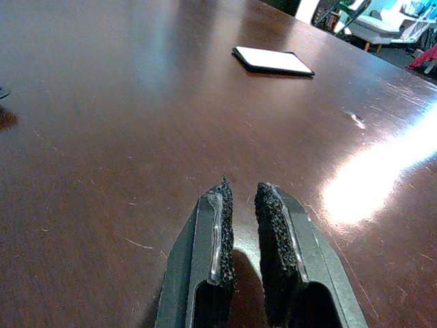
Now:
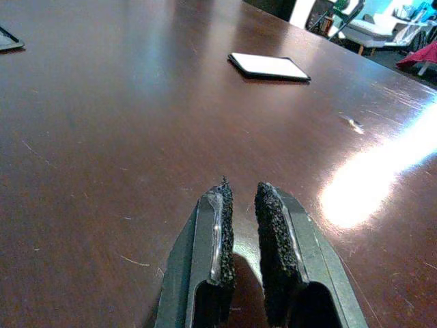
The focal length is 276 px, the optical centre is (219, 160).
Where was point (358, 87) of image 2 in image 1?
[362, 82]
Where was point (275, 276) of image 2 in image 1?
on the gripper
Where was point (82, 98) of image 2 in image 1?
[88, 87]
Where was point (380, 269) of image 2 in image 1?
[376, 258]
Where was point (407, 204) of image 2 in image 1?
[405, 198]
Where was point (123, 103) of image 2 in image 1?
[128, 94]
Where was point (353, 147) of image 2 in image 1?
[354, 142]
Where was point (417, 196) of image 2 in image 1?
[416, 190]
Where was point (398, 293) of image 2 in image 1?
[393, 281]
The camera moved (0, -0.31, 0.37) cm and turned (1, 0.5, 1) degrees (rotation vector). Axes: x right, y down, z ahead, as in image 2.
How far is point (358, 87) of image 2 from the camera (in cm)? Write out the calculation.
Match in image 1: (362, 82)
Lens distortion: small
With the camera's turn undone = (362, 82) rotated by (-1, -0.5, -1) degrees = (357, 85)
Shift in y = 85 - 87 = -2 px, too small to triangulate
Depth ≈ 37.1 cm
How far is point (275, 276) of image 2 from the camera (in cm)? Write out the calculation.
Match in image 1: it moves with the camera, so can't triangulate
Depth ≈ 7.4 cm
